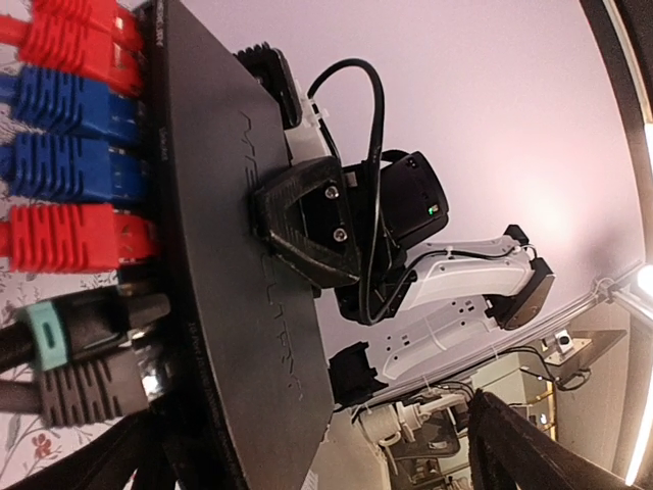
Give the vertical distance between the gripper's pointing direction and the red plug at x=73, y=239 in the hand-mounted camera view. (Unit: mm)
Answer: 65 mm up
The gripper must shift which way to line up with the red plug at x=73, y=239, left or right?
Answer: left
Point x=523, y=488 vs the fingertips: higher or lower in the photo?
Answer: lower
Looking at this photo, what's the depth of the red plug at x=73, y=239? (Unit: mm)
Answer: about 51 mm
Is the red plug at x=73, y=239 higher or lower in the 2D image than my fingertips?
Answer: higher
